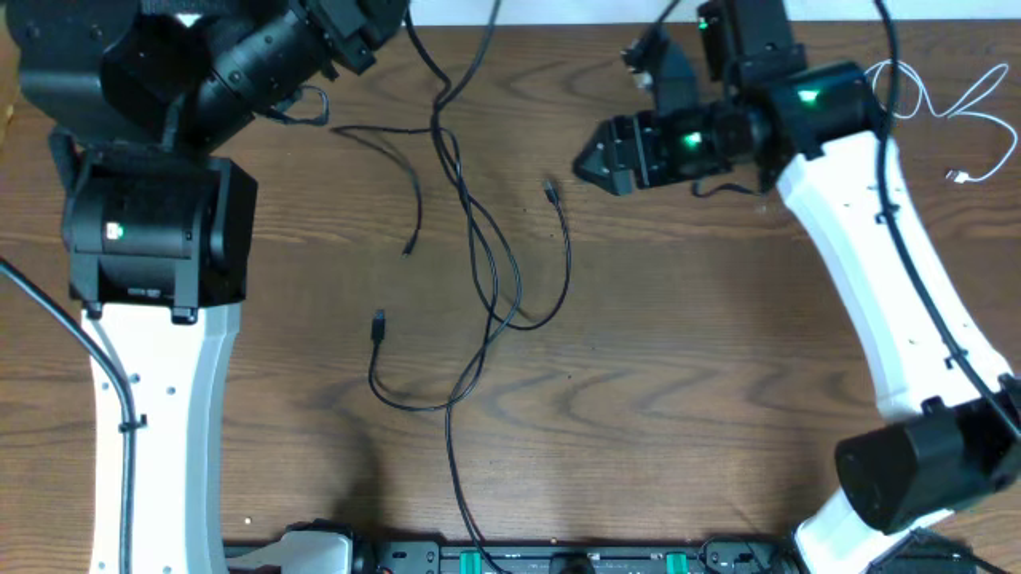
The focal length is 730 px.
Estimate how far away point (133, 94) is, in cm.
31.9
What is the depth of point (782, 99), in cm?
47.8
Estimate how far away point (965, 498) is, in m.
0.462
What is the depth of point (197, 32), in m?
0.376
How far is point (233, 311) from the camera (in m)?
0.398
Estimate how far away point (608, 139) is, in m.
0.631
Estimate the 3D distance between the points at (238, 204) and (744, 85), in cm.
36.2
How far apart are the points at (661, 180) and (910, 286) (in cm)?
23.8
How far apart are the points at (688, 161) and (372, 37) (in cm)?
31.2
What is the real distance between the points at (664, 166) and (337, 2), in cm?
32.2
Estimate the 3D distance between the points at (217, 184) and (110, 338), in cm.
9.3
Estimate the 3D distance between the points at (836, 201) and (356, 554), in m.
0.532
